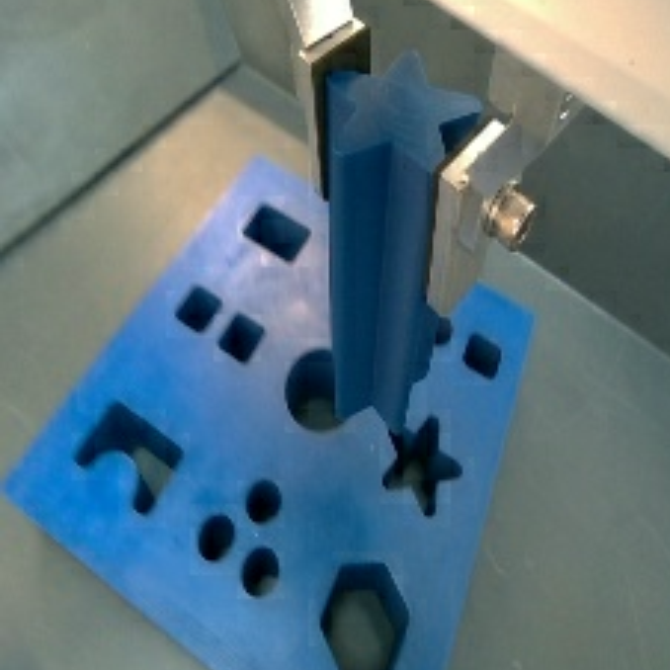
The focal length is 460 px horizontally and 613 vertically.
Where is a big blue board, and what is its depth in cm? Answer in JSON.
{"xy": [203, 466], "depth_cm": 24.8}
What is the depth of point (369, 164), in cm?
11.7
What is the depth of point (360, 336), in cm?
15.7
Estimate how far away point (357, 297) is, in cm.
14.6
